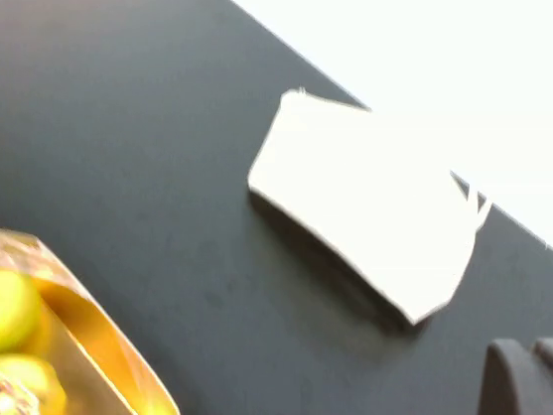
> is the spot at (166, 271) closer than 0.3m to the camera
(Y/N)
N.
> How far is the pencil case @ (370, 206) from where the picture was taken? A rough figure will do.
0.50m.
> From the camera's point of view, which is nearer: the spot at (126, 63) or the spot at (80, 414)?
The spot at (80, 414).
